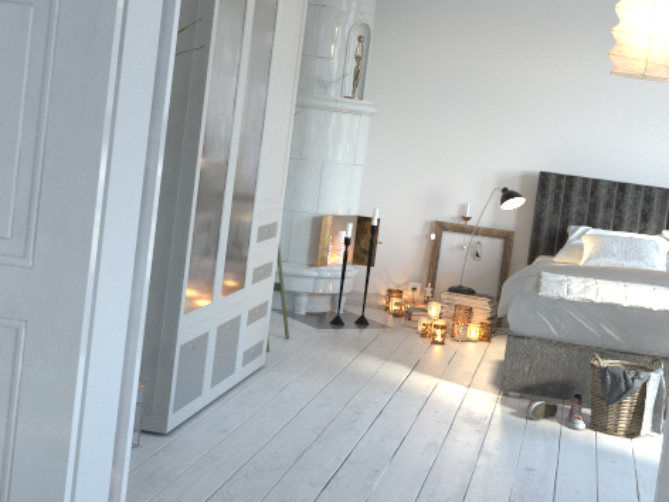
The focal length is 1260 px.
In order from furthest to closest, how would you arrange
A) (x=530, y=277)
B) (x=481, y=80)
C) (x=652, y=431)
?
(x=481, y=80) → (x=530, y=277) → (x=652, y=431)

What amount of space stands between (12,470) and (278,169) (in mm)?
3252

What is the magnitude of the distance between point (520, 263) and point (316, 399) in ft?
9.57

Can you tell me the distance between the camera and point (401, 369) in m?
6.47

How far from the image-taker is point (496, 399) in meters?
6.02

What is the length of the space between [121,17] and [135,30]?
0.12 meters

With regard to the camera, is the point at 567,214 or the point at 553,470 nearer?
the point at 553,470

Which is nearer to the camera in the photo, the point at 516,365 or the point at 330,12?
the point at 516,365

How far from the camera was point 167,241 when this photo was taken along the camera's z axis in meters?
4.72

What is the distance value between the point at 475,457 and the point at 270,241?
1.55 m

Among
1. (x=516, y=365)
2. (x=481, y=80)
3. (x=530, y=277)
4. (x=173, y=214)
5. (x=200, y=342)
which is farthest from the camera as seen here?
(x=481, y=80)

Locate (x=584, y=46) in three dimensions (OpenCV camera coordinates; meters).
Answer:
(1.61, -1.32, 7.97)

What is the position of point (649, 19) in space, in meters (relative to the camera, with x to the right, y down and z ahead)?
(1.30, -0.96, 5.07)

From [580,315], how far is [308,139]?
91.9 inches

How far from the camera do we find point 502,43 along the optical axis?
8.08 m

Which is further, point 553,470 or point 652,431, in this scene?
point 652,431

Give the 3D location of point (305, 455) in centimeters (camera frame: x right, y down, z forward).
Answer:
(-10, 76, 472)

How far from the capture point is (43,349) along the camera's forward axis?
108 inches

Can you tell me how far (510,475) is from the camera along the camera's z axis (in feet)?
15.6

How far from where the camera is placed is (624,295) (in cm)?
597

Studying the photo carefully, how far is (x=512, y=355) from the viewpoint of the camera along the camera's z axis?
6.05 meters

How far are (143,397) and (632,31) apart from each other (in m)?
2.43

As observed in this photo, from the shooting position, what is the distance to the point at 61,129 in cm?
270
